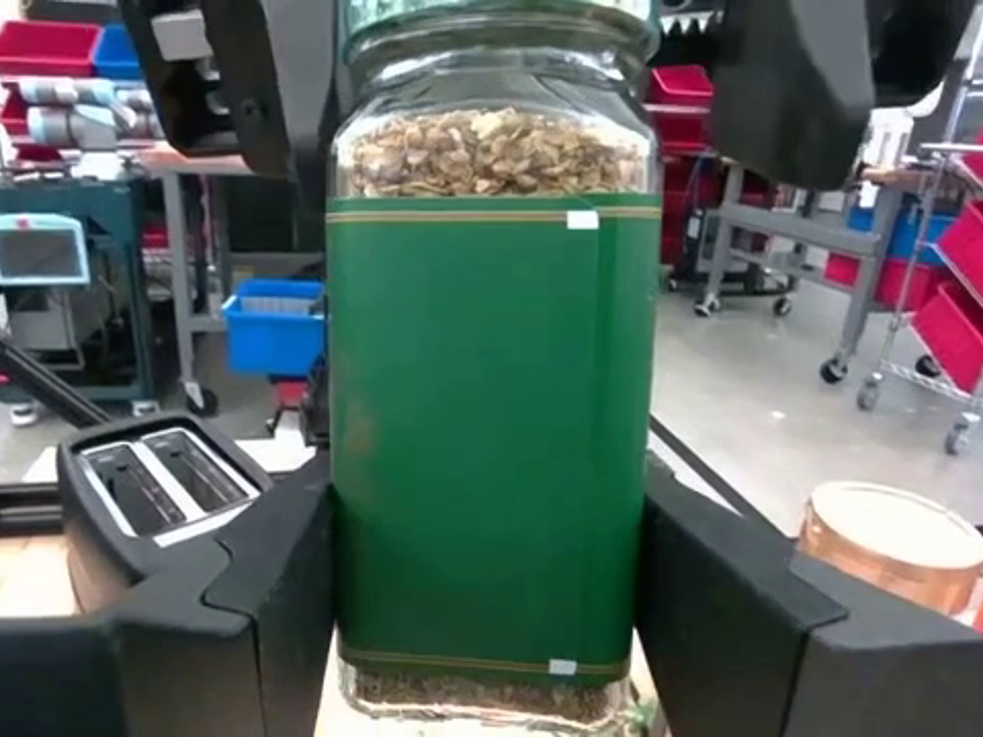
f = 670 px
Where do I need to move, side to side and up and down, to be pointing at the copper-lidded jar?

Go 166 millimetres to the right and 92 millimetres down.

how far ahead along the gripper direction is the copper-lidded jar

114 millimetres along the approach axis.

